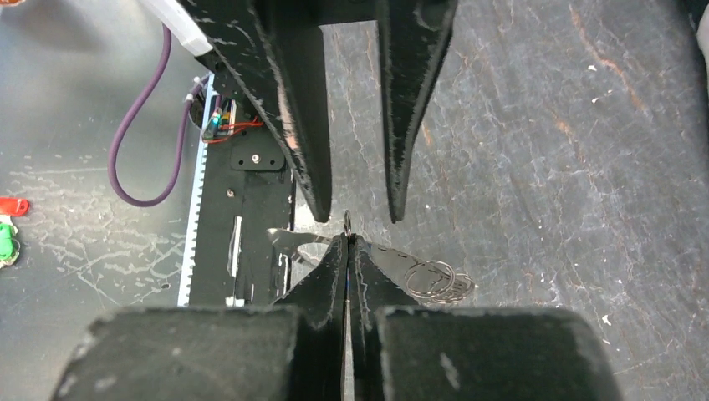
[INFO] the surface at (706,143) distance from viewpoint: 43.2 cm.
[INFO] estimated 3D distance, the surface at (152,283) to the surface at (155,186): 12.1 cm.
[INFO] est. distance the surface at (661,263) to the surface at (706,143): 16.3 cm.
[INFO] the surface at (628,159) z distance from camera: 43.2 cm.
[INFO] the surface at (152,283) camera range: 42.5 cm.
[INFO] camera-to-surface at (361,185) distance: 44.4 cm.
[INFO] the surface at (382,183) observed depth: 44.3 cm.
